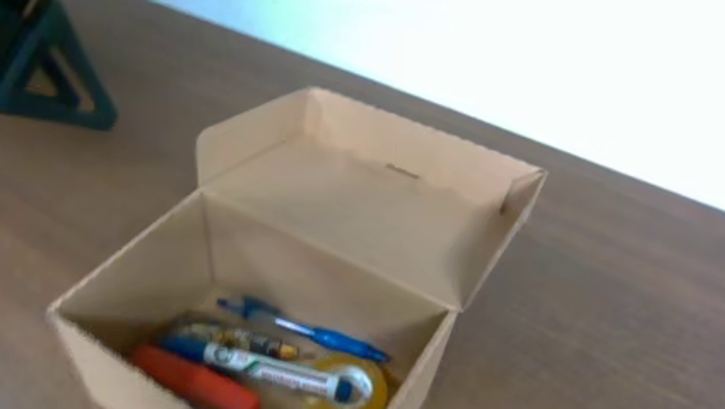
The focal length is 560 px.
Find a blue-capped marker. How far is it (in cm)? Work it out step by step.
Pixel: (288, 375)
Endpoints: (162, 341), (353, 392)
Apparent span = √((353 - 162)² + (392 - 341)²) = 198 px
Actual span ≈ 13.6 cm
Distance = focal length · actual span / apparent span = 560 · 13.6 / 198 = 38.5 cm
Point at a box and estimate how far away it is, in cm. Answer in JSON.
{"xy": [351, 216], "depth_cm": 37.4}
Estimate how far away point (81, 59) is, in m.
0.31
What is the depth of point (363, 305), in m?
0.35
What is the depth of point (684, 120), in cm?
49.8
